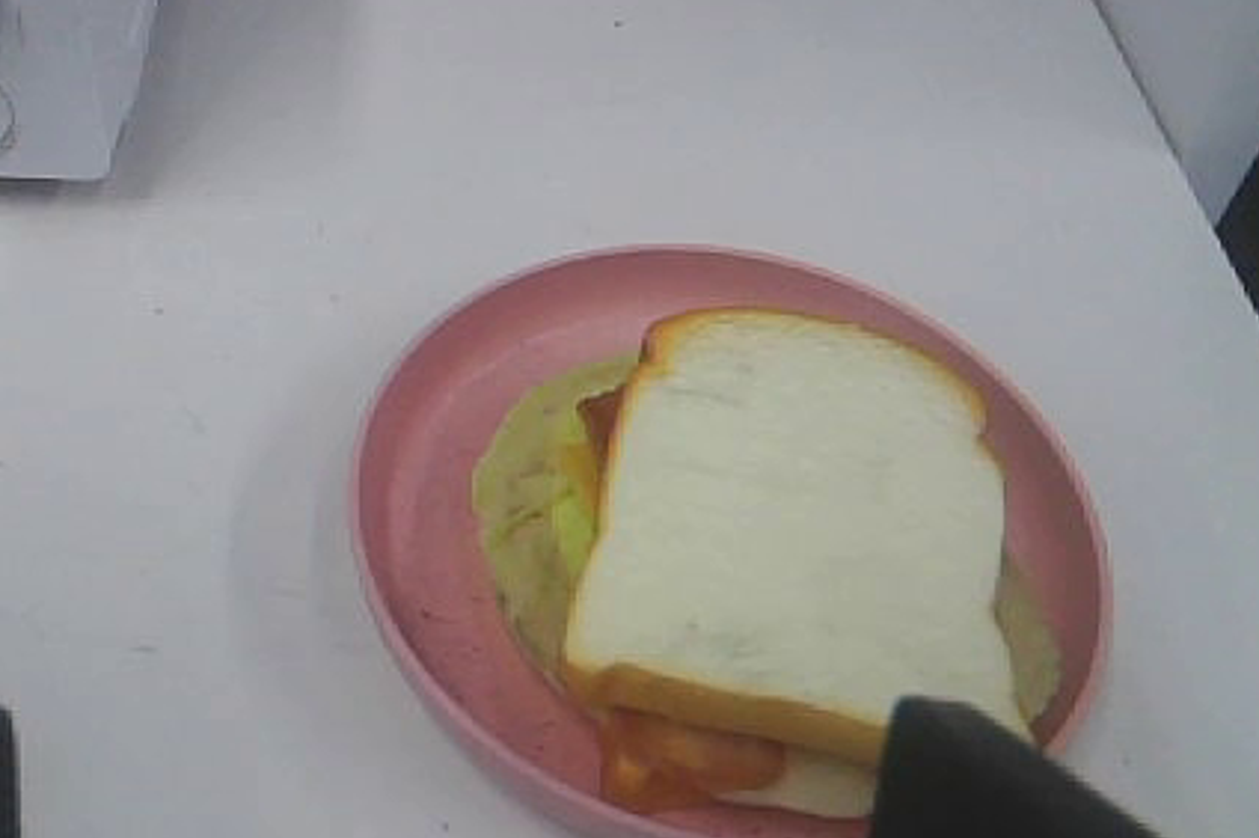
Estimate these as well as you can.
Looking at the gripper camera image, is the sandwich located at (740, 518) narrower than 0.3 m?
Yep.
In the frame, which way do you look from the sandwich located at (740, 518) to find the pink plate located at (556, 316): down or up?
up
